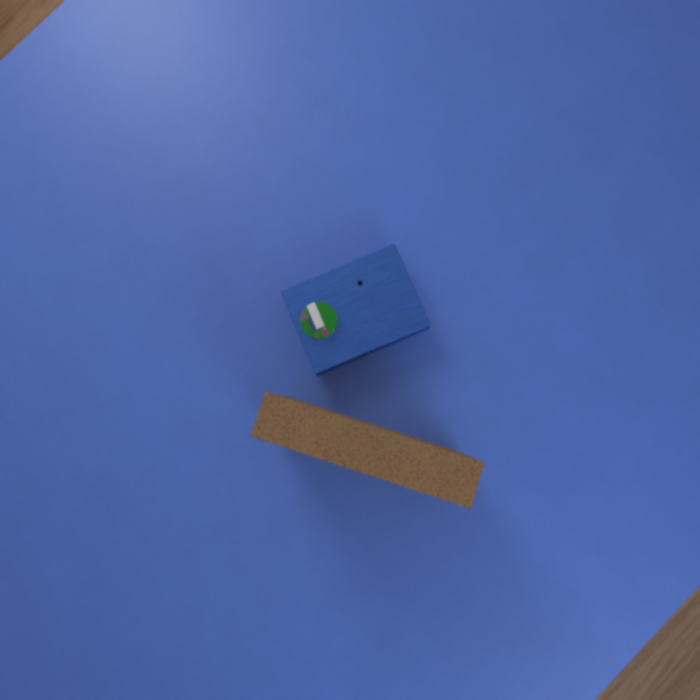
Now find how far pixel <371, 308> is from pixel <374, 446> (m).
~0.216 meters
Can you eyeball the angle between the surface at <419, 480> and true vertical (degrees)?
~90 deg
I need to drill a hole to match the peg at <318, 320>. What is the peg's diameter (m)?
~0.047 meters
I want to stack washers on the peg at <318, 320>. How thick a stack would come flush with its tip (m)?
~0.008 meters
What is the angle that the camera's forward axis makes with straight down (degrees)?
~7 deg
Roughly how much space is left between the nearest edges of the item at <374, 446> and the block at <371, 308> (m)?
~0.037 meters
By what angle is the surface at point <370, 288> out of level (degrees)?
~0 deg
